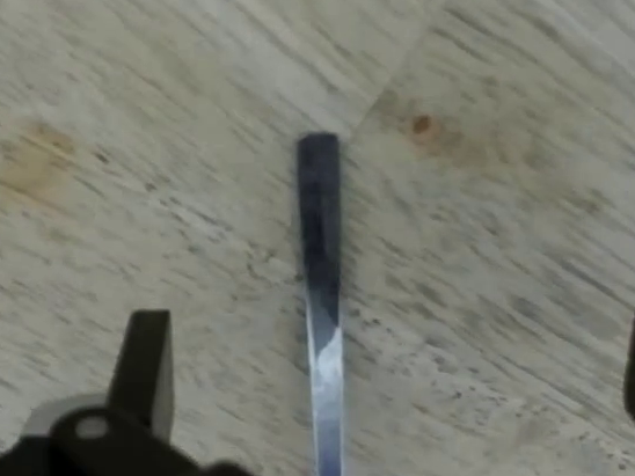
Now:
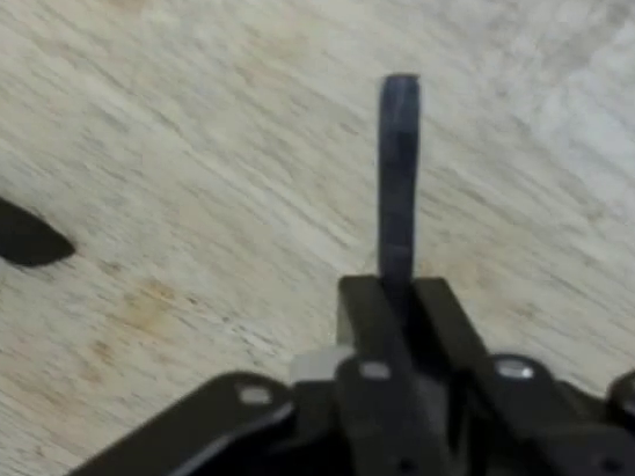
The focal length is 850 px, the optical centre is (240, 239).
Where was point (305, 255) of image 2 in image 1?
[273, 100]
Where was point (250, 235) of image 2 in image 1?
[191, 65]
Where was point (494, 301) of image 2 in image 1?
[545, 186]
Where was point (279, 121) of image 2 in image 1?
out of view
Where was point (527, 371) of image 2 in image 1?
on the gripper
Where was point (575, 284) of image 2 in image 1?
out of view
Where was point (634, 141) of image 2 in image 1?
out of view
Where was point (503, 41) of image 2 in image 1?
out of view
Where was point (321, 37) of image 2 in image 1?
out of view
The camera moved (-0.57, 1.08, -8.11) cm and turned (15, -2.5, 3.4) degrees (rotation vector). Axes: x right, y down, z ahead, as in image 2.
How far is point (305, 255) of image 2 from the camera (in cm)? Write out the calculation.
Same point in image 1: (273, 100)
Lens distortion: small
With the camera's turn undone = (273, 100) rotated by (-15, 2.5, -3.4) degrees = (308, 321)
Disparity in y = 321 - 255 = 66 px
Pixels from centre = 321 - 239 = 82 px
Depth = (focal length * move down - pixels from centre * move ahead) / disparity = (850 * 1.08 - 82 * (-8.11)) / 66 = (918 - (-665.02)) / 66 = 1583.02 / 66 = 24.0 cm
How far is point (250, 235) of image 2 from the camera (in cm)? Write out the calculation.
Same point in image 1: (191, 65)
Lens distortion: small
With the camera's turn undone = (191, 65) rotated by (-15, 2.5, -3.4) degrees = (225, 292)
Disparity in y = 292 - 235 = 57 px
Pixels from centre = 292 - 239 = 53 px
Depth = (focal length * move down - pixels from centre * move ahead) / disparity = (850 * 1.08 - 53 * (-8.11)) / 57 = (918 - (-429.83)) / 57 = 1347.83 / 57 = 23.6 cm
